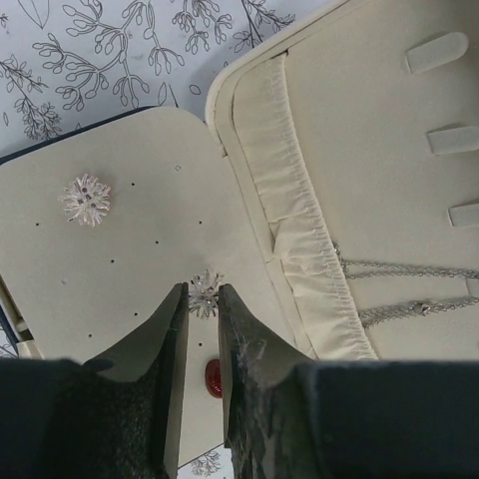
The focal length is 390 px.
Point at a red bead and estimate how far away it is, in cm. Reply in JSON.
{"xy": [213, 374], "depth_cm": 17.6}
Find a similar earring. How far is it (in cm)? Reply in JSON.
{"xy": [86, 200], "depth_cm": 15.3}
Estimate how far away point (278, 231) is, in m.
0.178
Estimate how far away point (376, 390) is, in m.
0.033
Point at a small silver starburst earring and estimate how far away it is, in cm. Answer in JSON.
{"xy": [205, 296], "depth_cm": 16.7}
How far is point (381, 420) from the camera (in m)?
0.031
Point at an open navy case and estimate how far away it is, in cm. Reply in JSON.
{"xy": [133, 180], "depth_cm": 16.3}
